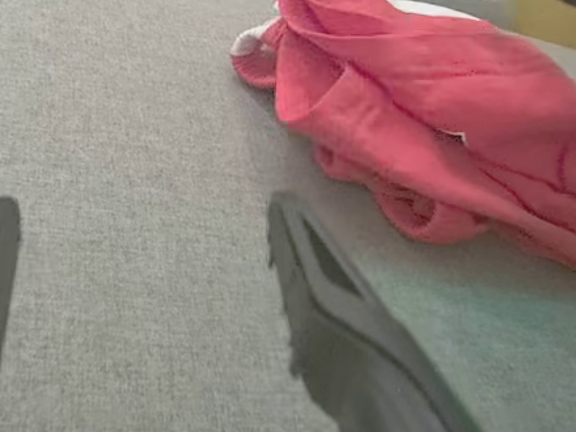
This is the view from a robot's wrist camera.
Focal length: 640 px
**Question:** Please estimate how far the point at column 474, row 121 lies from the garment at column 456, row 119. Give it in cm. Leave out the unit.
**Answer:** 0.6

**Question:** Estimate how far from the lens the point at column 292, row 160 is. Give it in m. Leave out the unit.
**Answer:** 0.283

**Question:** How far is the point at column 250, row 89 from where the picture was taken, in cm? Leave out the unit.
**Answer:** 31.0

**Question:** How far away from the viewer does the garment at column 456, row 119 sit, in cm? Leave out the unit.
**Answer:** 25.8

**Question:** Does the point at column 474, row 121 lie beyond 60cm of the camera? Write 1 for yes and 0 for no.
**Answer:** 0

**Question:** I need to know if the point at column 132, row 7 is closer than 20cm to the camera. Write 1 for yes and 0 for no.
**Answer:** 0

